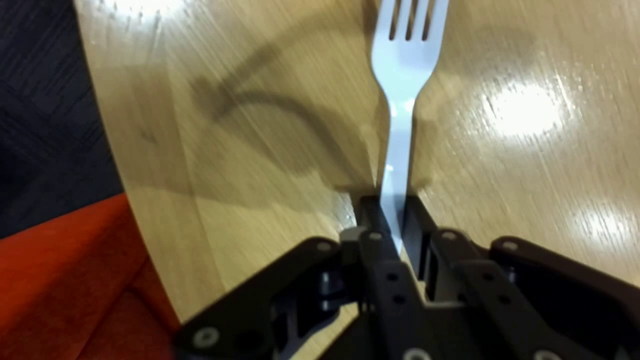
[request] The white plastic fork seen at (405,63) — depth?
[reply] ~14.1 cm
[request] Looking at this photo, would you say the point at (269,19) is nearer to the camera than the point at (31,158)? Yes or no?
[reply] yes
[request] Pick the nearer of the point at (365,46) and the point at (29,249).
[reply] the point at (365,46)
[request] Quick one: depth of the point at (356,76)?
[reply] ~14.7 cm
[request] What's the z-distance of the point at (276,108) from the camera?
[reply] ~15.2 cm
